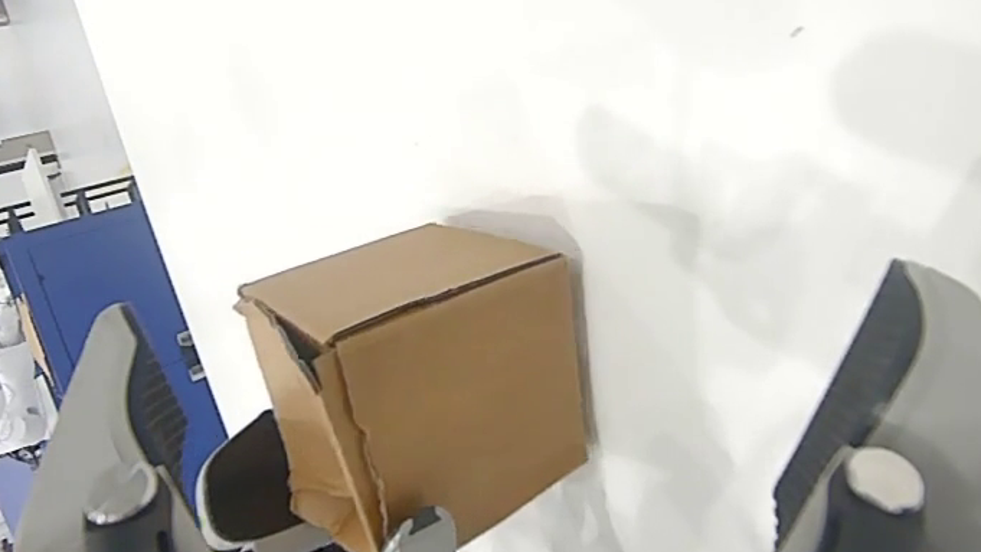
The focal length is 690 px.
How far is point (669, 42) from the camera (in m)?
0.17
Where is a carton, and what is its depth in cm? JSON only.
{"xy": [451, 386], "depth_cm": 20.0}
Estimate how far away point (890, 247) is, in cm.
14.7
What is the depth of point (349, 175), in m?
0.33
